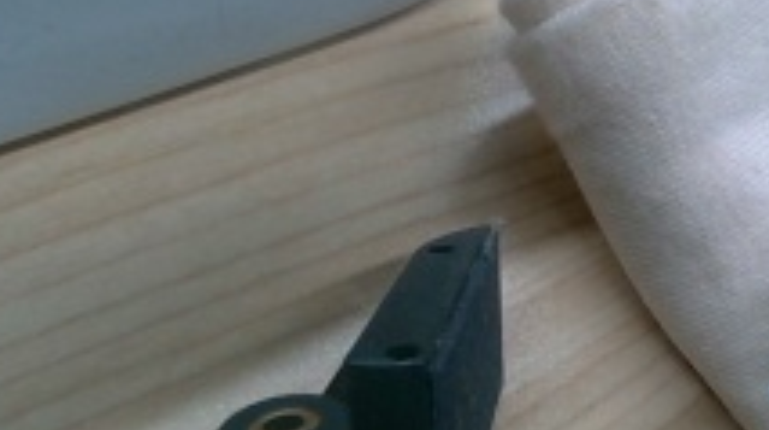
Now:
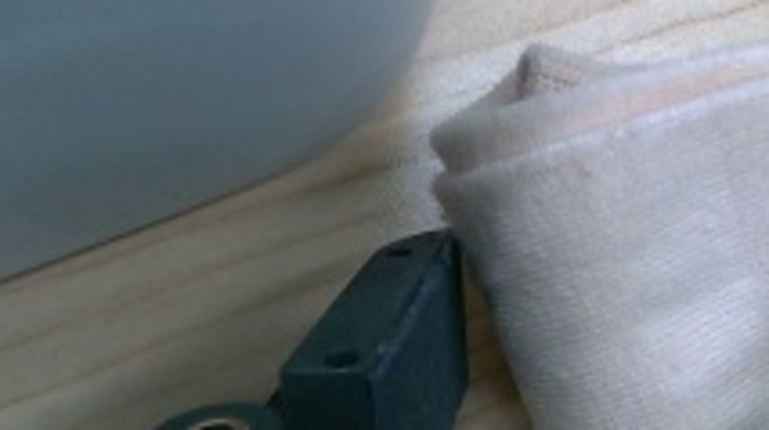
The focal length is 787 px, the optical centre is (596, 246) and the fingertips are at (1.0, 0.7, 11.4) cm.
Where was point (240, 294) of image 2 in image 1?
[348, 123]
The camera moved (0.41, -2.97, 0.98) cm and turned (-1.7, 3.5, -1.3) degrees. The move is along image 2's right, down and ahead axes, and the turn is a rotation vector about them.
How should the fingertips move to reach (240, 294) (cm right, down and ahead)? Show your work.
In image 1: (348, 123)
Lens distortion: small
Corrected for the turn = (348, 123) rotated by (1.7, -3.5, 1.3) degrees = (296, 90)
Parallax in y = 90 − 294 = -204 px
Pixels from centre = 90 − 246 = -156 px
Depth = (focal length × move down − pixels from centre × move ahead) ÷ parallax = (787 × (-2.97) − (-156) × 0.98) ÷ (-204) = (-2337.39 − (-152.88)) ÷ (-204) = -2184.51 ÷ (-204) = 10.7 cm
Right of the camera = (x − centre x) × depth ÷ focal length = (240 − 596) × 10.7 ÷ 787 = -4.8 cm
Down from the camera = (y − centre y) × depth ÷ focal length = (294 − 246) × 10.7 ÷ 787 = 0.7 cm
From the fingertips = (right, down, depth) − fingertips = (-4.8, 0.7, 10.7) − (1.0, 0.7, 11.4) = (-5.8, 0.0, -0.7) cm
Between the fingers? no
